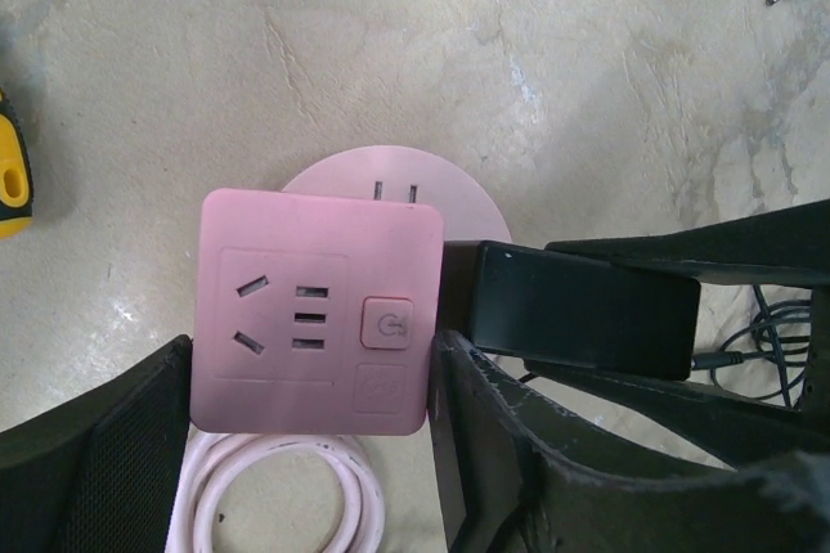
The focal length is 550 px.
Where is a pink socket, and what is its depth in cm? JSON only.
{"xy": [319, 264], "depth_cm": 13.1}
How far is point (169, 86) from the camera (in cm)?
19.9
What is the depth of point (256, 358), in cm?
13.0
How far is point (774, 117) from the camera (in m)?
0.261
